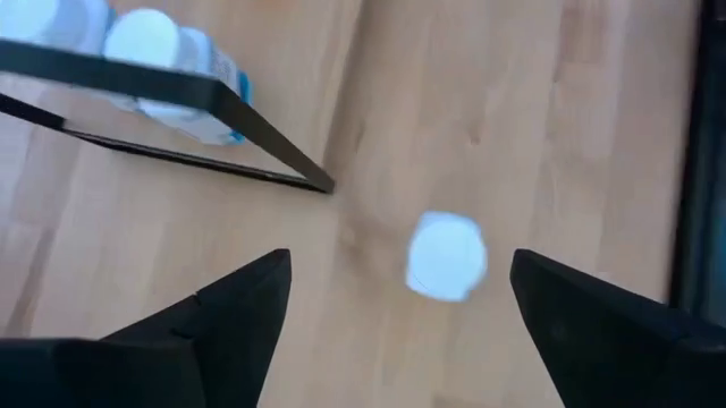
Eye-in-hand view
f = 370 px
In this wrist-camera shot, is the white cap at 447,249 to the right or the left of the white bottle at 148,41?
right
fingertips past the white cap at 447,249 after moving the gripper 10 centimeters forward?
yep
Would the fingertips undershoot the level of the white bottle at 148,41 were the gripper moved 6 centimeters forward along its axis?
yep
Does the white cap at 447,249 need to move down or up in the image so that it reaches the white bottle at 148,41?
up
